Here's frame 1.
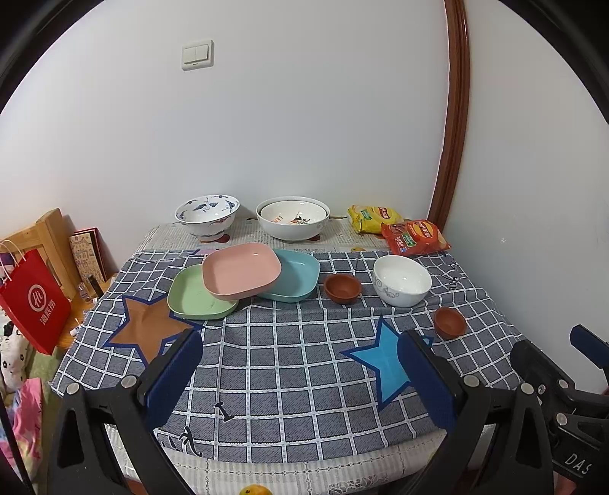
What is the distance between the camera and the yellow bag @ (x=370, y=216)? 0.643 metres.
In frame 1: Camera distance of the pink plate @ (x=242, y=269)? 0.451 metres.
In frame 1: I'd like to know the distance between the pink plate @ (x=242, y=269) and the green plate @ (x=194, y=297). 0.110 metres.
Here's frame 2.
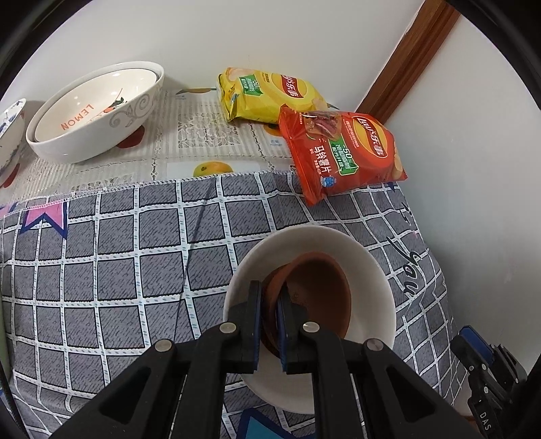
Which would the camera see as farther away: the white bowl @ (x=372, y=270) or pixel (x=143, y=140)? Pixel (x=143, y=140).
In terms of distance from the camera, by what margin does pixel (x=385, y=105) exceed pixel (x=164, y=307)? 0.221 metres.
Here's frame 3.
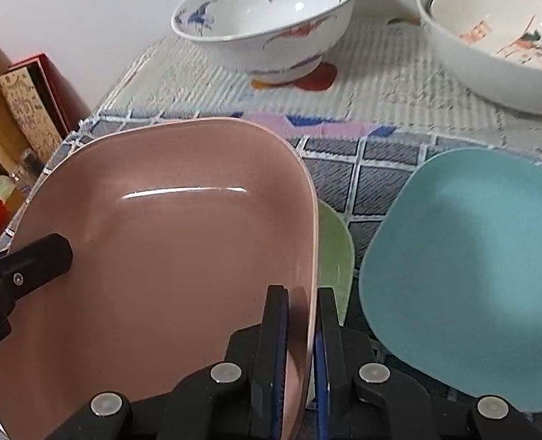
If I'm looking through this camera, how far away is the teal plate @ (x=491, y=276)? 0.193 metres.
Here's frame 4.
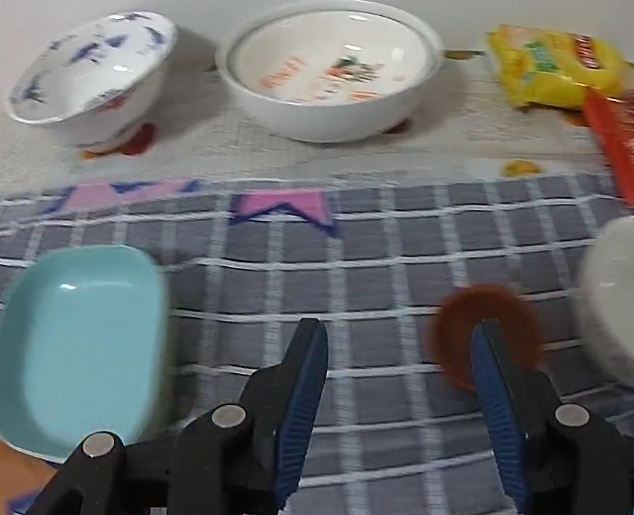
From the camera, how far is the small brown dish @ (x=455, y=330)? 0.258 metres.
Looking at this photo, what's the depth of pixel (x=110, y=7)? 0.405 metres.
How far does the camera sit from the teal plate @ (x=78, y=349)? 0.273 metres.
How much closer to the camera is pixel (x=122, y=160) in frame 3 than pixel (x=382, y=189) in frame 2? 0.103 metres.
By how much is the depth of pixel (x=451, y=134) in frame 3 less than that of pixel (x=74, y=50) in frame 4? 0.154 metres.
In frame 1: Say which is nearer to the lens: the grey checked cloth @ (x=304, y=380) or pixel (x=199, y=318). The grey checked cloth @ (x=304, y=380).
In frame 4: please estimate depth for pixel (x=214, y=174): 0.366 metres.
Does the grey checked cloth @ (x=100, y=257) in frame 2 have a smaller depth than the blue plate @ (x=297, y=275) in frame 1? Yep.
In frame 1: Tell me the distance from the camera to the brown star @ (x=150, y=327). 0.349 metres.
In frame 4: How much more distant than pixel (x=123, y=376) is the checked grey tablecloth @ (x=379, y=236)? 0.060 metres.
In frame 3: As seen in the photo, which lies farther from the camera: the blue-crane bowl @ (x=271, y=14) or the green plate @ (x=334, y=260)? The blue-crane bowl.
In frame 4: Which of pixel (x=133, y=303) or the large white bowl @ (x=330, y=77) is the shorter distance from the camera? Pixel (x=133, y=303).
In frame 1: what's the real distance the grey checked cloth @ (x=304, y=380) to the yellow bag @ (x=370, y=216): 0.493 metres.
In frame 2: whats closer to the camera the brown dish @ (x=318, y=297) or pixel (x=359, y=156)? The brown dish @ (x=318, y=297).
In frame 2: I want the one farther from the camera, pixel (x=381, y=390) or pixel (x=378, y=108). Pixel (x=378, y=108).
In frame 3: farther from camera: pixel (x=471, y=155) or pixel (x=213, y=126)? Pixel (x=471, y=155).
